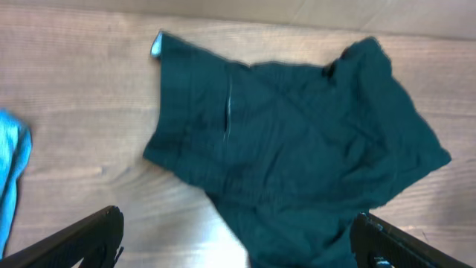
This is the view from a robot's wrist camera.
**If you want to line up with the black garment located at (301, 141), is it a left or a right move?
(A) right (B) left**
A

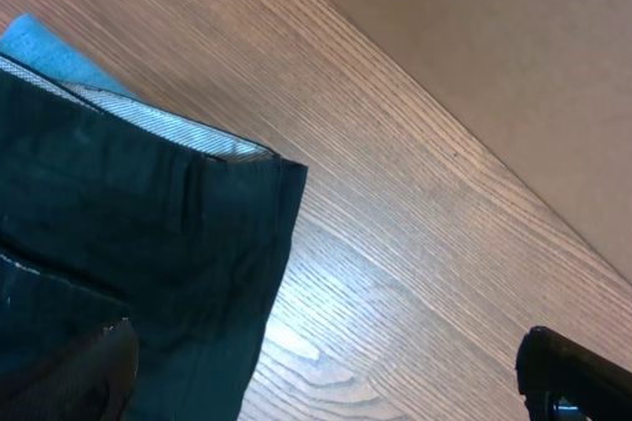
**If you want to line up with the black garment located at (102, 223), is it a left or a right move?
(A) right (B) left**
B

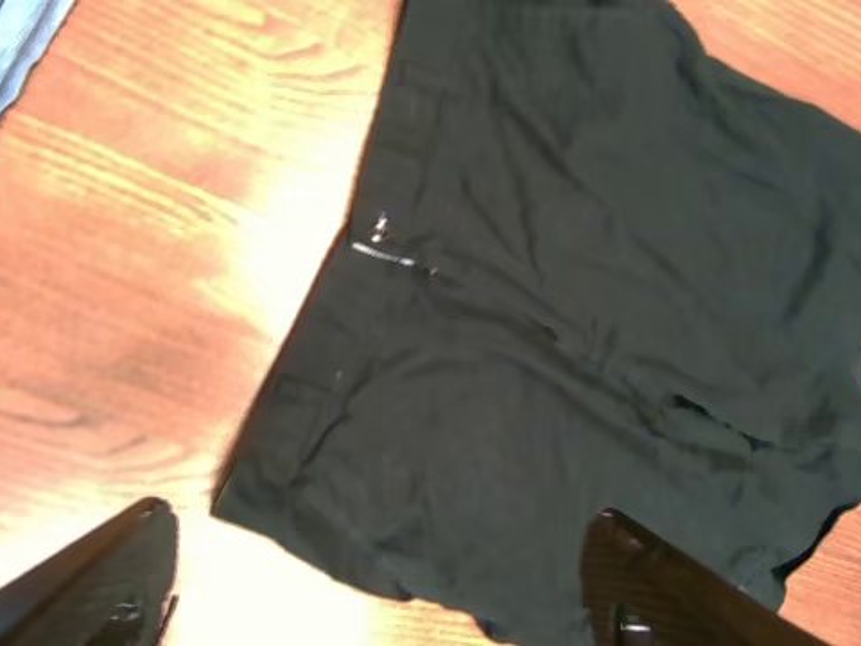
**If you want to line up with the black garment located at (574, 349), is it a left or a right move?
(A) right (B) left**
A

